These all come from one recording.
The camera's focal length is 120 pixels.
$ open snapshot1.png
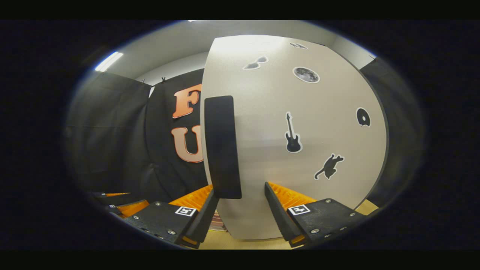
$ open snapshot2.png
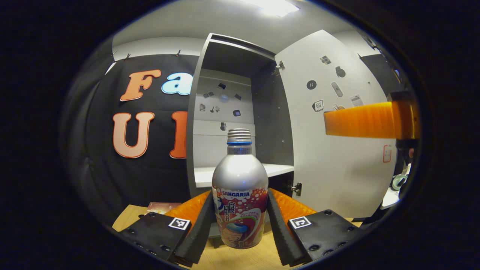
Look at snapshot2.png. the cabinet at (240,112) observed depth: 646 millimetres
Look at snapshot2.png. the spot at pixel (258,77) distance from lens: 630 millimetres
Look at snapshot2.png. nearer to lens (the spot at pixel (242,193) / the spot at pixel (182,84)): the spot at pixel (242,193)
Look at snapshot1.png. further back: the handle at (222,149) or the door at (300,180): the door
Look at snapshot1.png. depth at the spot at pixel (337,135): 137 millimetres
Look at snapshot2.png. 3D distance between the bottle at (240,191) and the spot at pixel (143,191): 730 millimetres
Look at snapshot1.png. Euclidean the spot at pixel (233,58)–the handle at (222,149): 167 millimetres
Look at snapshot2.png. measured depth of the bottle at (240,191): 101 millimetres
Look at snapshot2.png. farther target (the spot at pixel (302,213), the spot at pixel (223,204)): the spot at pixel (223,204)
